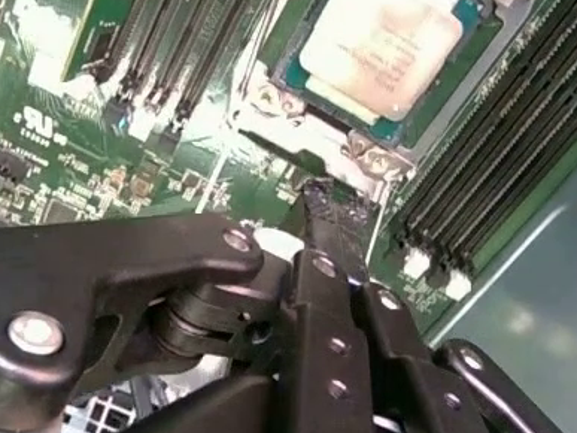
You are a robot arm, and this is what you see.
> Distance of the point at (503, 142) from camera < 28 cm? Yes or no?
Yes
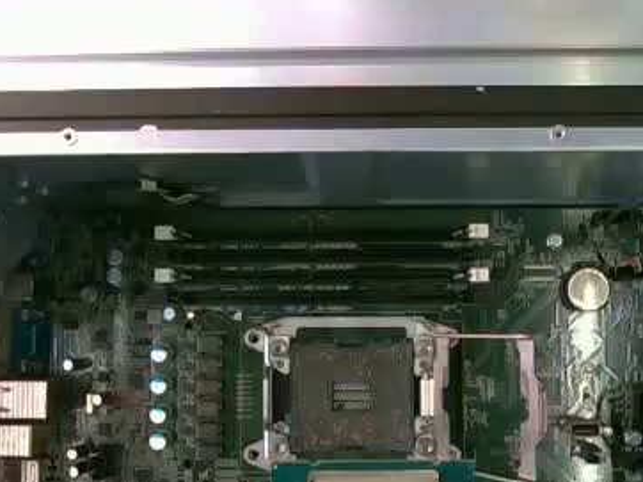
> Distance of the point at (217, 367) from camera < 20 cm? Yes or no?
No
